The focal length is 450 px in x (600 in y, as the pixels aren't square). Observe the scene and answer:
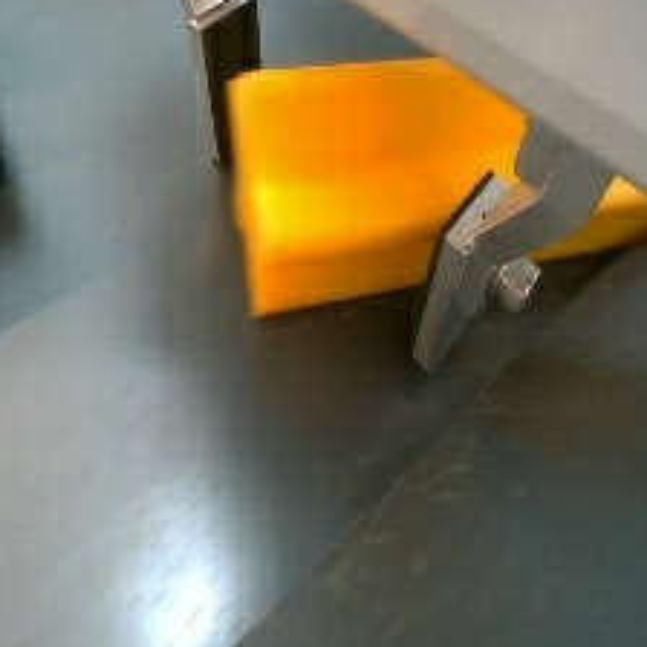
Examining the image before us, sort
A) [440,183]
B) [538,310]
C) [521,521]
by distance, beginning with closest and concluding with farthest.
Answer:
[521,521] < [440,183] < [538,310]

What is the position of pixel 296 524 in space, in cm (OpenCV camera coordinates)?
(-0.7, 3.8, 11.5)

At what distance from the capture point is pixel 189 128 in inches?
6.72

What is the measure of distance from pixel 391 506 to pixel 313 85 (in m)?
0.090

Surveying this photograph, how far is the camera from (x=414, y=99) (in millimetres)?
132

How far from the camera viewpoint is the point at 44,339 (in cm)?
12.7

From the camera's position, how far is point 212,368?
0.130 m

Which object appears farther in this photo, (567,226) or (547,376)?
(547,376)

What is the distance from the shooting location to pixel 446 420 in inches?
5.20

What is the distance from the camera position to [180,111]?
17.5 centimetres

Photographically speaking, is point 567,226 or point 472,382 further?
point 472,382

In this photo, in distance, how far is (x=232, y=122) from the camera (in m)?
0.161

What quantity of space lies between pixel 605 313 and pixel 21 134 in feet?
0.661

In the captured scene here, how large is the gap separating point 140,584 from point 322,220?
7.8 cm

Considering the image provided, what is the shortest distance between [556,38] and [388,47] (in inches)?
6.36

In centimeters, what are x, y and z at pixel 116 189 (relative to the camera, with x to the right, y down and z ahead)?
(-7.3, -3.5, 15.4)

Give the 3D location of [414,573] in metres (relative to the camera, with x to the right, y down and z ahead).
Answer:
(0.018, 0.036, 0.089)

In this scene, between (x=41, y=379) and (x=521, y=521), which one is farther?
(x=41, y=379)

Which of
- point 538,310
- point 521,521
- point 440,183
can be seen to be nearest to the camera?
point 521,521

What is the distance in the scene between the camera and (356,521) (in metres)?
0.117

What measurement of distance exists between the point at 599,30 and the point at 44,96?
18.6 cm

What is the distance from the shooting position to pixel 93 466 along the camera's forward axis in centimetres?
11.4

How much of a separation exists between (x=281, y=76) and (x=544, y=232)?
0.258ft
